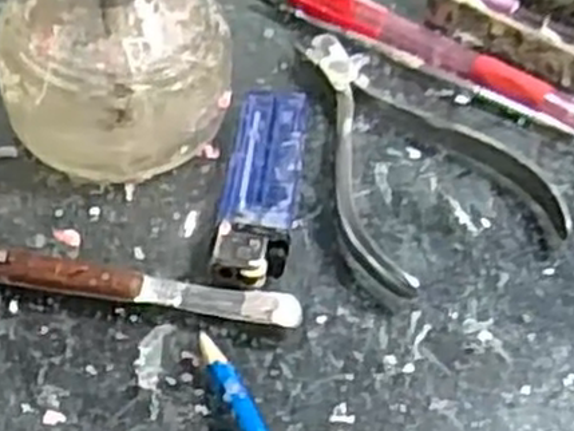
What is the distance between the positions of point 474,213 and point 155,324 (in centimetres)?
11.7

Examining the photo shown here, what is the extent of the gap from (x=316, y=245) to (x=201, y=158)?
5.3 centimetres

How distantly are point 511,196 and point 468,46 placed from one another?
0.08 meters

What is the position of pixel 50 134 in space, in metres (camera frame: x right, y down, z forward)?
(-0.079, -0.027, 0.332)

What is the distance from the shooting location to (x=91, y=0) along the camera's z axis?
316 mm

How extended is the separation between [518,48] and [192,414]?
7.87 inches

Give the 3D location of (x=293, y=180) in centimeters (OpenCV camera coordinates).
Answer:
(0.2, -1.1, 32.5)

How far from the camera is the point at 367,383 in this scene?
0.29 m

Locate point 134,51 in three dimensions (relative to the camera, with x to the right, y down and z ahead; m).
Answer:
(-0.047, -0.049, 0.307)

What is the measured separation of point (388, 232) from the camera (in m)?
0.33

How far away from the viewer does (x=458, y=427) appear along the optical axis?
28.4 centimetres

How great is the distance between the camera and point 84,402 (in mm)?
276

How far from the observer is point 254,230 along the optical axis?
1.008ft

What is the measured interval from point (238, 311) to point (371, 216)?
6.5cm

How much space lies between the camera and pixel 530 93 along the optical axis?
36.9 centimetres

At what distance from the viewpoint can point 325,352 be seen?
29.7cm

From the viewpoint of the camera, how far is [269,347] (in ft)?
0.97
